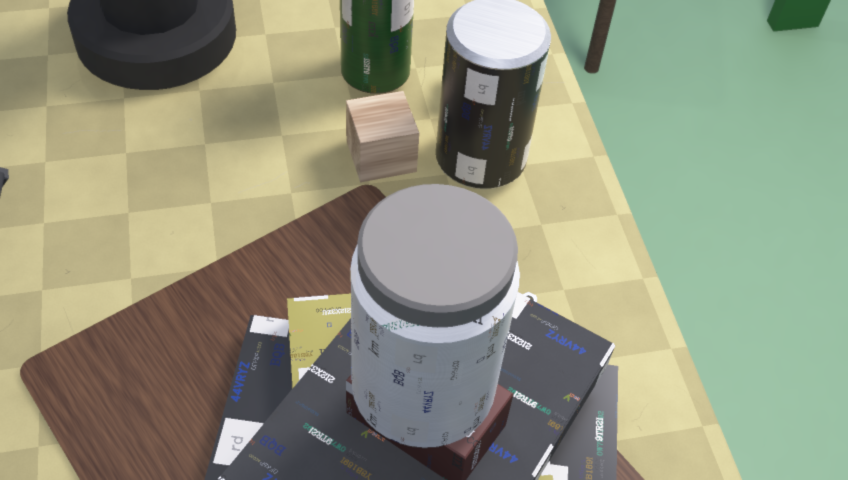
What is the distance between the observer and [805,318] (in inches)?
62.59

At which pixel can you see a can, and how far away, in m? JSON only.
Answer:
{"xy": [490, 91], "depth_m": 0.639}

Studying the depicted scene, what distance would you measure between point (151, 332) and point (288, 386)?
0.099 metres

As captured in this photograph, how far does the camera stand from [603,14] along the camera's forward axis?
5.877 feet

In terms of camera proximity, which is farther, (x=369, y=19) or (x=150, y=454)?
(x=369, y=19)

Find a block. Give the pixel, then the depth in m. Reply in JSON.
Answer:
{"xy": [382, 136], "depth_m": 0.688}

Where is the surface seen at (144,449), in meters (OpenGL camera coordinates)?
(-0.160, -0.120, -0.585)

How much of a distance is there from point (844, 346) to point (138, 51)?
4.006ft

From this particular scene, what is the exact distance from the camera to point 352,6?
2.319ft

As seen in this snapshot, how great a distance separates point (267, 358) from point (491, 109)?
21.0 cm

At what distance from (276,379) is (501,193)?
0.709 ft

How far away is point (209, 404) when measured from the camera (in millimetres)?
604

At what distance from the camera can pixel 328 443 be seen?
53.3 cm

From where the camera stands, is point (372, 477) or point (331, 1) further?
point (331, 1)

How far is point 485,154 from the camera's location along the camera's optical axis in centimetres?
68.5

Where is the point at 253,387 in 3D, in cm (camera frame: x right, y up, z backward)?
(-10.0, -8.6, -59.7)

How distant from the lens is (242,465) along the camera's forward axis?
20.61 inches

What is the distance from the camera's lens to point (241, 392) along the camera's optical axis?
0.595m

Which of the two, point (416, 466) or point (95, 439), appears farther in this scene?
point (95, 439)
